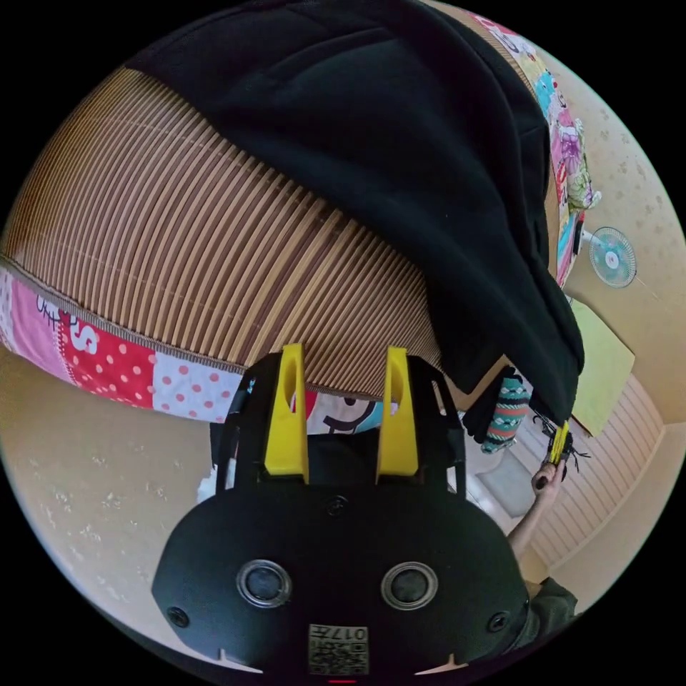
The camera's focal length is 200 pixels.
Range to the spot at pixel (316, 514)? No need to be exact.
The distance between the lens and the spot at pixel (316, 514) is 0.04 m.
Now find how far the spot at pixel (365, 420) is from the spot at pixel (402, 307). No need to be exact.
The distance from the spot at pixel (402, 307) to the spot at pixel (365, 420) is 0.22 m.
How much distance separates the camera from the spot at pixel (380, 245)? No need to be exact.
The depth of the spot at pixel (380, 245) is 0.20 m.
which is nearer, the spot at pixel (402, 307) or the spot at pixel (354, 404)
Between the spot at pixel (402, 307) and the spot at pixel (354, 404), the one closer to the camera is the spot at pixel (402, 307).
Tell me how far it is between the spot at pixel (388, 461) and the spot at pixel (354, 404). No need to be exact.
The real-world distance between the spot at pixel (388, 461) and the spot at pixel (354, 404) is approximately 0.27 m.
Work out how far the spot at pixel (365, 389) is from the camera's viewpoint. No need to be exact.
Along the camera's viewing axis, the spot at pixel (365, 389) is 0.32 m out.
How far is the spot at pixel (365, 389) to the spot at pixel (316, 514)? No need to be exact.
Measured in 3D, the distance from the spot at pixel (365, 389) to the spot at pixel (316, 514) is 0.28 m.
Which is at a greater distance from the camera, the spot at pixel (365, 420) or the spot at pixel (388, 461)?
In this photo, of the spot at pixel (365, 420) and the spot at pixel (388, 461), the more distant one is the spot at pixel (365, 420).
